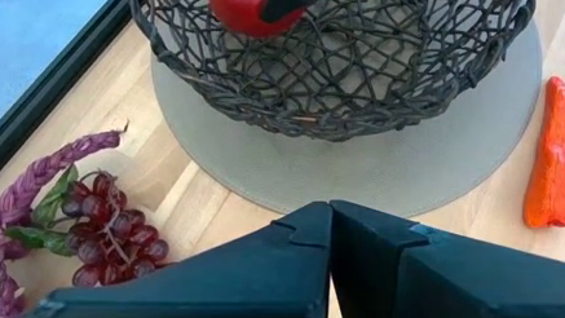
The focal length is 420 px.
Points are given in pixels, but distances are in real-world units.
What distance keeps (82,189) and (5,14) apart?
1.688 m

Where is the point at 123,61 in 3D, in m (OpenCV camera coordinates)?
(-0.160, -0.099, 0.421)

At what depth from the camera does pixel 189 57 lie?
40.9 cm

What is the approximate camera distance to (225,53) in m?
0.407

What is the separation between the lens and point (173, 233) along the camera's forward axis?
1.168ft

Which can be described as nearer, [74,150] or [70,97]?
[74,150]

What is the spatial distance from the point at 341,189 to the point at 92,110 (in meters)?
0.249

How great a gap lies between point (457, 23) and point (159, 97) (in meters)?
0.294

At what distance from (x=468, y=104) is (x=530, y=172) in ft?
0.263

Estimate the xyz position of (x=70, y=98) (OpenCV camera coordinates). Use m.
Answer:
(-0.207, -0.059, 0.408)

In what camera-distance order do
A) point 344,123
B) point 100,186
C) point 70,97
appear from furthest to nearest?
1. point 70,97
2. point 100,186
3. point 344,123

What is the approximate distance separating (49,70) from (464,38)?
0.385 m

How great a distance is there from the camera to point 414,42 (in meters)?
0.406

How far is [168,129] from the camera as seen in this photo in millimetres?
391

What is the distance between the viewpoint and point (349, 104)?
1.264ft

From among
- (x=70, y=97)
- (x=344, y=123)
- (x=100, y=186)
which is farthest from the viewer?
(x=70, y=97)

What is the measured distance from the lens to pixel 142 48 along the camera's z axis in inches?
16.76

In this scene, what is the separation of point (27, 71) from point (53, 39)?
0.512ft

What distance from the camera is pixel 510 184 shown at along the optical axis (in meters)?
0.357

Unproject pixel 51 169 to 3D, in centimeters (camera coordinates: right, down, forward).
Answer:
(-18.0, 0.8, 32.5)

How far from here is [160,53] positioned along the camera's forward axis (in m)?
0.290

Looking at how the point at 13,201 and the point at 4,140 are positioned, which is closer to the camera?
the point at 13,201
